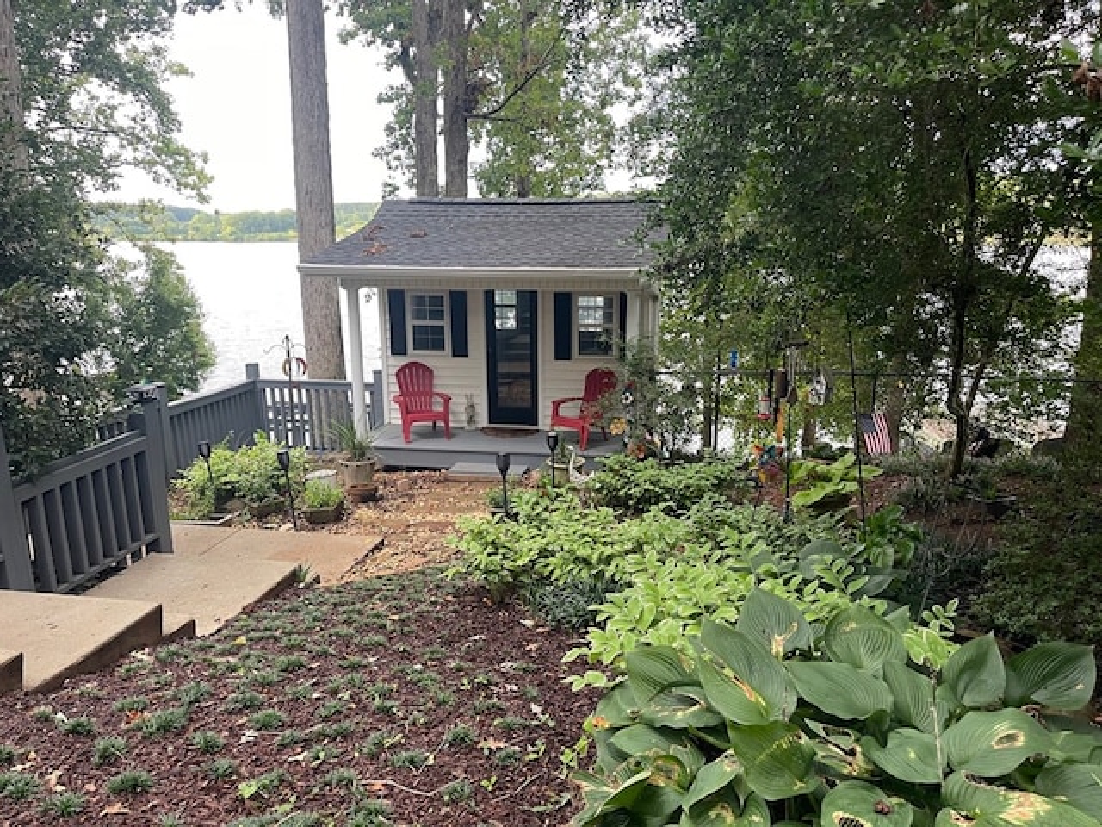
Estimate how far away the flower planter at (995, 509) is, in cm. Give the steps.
Opposite edges: (970, 505), (1015, 505)
Actual size ≈ 29.7 cm
Size in the image = 1015 - 970 = 45 px
Focal length ≈ 720 px
Distance = focal length * actual size / size in the image = 720 * 29.7 / 45 = 475.2 cm
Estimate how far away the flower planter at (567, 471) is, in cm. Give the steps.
Opposite edges: (544, 471), (587, 473)
Actual size ≈ 40.8 cm
Size in the image = sqrt((587 - 544)^2 + (473 - 471)^2) = 43 px
Distance = focal length * actual size / size in the image = 720 * 40.8 / 43 = 683.2 cm
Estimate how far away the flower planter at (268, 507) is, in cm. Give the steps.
Opposite edges: (247, 512), (286, 502)
Actual size ≈ 35.4 cm
Size in the image = sqrt((286 - 247)^2 + (512 - 502)^2) = 40 px
Distance = focal length * actual size / size in the image = 720 * 35.4 / 40 = 637.2 cm
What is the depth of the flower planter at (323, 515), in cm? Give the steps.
Opposite edges: (303, 517), (344, 509)
Actual size ≈ 36.4 cm
Size in the image = sqrt((344 - 303)^2 + (517 - 509)^2) = 42 px
Distance = focal length * actual size / size in the image = 720 * 36.4 / 42 = 624.0 cm
